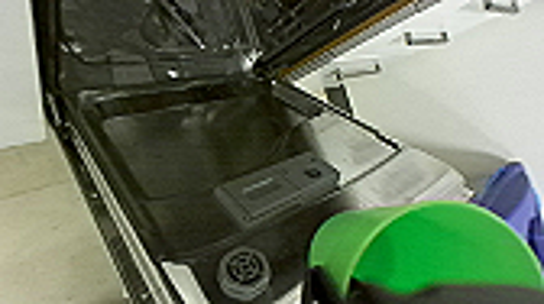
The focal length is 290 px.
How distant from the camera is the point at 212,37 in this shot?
2.893ft

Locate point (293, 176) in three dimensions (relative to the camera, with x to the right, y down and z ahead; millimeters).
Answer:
(33, 38, 465)

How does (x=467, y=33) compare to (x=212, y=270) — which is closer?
(x=212, y=270)

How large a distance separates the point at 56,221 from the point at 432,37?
1.084 metres

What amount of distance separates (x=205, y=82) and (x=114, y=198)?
0.495 metres

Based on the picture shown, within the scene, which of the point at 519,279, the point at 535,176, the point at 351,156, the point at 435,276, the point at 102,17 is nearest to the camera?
the point at 519,279

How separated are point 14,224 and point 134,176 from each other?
19.01 inches

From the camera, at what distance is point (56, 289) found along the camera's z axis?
27.98 inches

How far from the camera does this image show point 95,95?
2.115ft

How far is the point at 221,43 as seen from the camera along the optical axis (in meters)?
0.899

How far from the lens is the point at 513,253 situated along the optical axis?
14.0 cm

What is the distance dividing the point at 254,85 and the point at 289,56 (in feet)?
0.430

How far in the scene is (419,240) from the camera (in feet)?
0.576

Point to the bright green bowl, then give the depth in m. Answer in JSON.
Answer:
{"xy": [429, 244], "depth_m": 0.171}

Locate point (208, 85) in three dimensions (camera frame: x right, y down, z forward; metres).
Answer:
(-0.171, -0.181, 0.797)

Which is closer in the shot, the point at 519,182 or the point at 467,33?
the point at 519,182

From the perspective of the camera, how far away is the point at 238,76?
2.935 feet

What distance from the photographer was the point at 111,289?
0.771 meters
